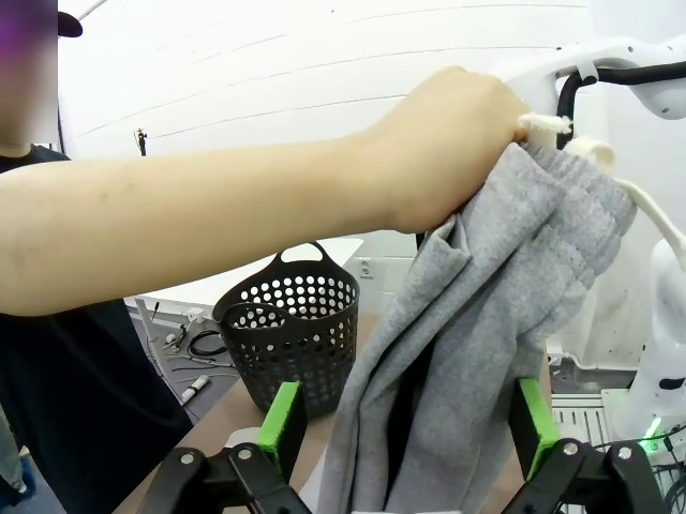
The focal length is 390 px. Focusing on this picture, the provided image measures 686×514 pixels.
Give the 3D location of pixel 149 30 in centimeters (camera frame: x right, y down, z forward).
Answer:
(-120.9, -145.7, 191.5)

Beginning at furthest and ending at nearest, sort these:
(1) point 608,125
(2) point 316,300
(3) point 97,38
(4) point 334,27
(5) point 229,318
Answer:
(3) point 97,38
(4) point 334,27
(1) point 608,125
(2) point 316,300
(5) point 229,318

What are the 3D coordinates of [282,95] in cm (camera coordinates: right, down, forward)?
(-30.0, -84.0, 182.2)

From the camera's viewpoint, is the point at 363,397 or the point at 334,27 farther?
the point at 334,27

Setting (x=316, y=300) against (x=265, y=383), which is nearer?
(x=265, y=383)

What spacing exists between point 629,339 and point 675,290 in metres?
1.511

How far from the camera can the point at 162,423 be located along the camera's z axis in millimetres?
583

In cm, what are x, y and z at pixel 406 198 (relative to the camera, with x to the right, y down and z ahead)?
(2.5, -2.4, 14.5)

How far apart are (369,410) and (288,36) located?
198.9 cm

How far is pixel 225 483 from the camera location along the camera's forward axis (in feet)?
0.270

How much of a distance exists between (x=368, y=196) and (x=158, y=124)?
2.453 metres

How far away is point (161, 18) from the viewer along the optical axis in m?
1.860

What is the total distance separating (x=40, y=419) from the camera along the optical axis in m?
0.361

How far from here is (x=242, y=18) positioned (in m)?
1.734

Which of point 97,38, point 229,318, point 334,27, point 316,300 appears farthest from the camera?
point 97,38

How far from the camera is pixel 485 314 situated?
0.368 feet

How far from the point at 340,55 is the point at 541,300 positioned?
184.6 centimetres

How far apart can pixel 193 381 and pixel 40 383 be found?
1907mm

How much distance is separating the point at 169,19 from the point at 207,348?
2107 millimetres

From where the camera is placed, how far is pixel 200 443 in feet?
1.862

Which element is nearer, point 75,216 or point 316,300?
point 75,216

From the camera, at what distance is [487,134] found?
0.141 m

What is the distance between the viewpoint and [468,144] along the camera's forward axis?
0.140 metres
